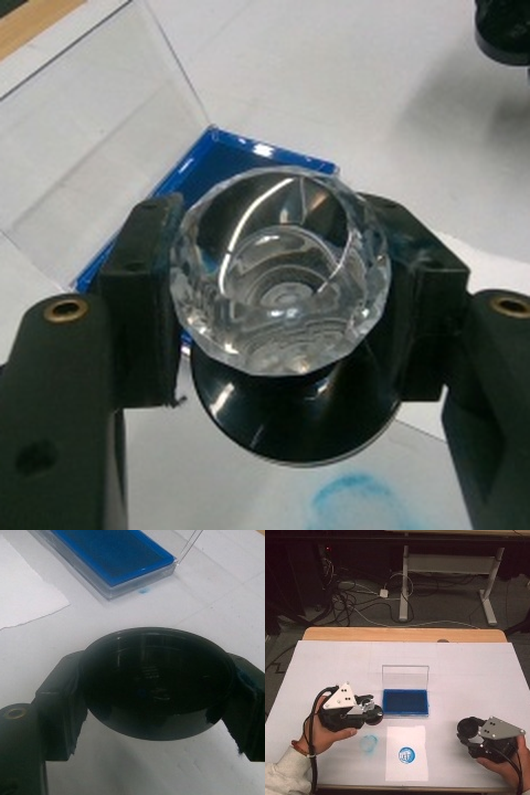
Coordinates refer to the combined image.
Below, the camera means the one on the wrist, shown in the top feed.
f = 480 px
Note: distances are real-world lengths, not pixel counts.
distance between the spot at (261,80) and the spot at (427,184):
14.9 cm
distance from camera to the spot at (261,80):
35.3 cm
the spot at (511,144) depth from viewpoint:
30.0 cm
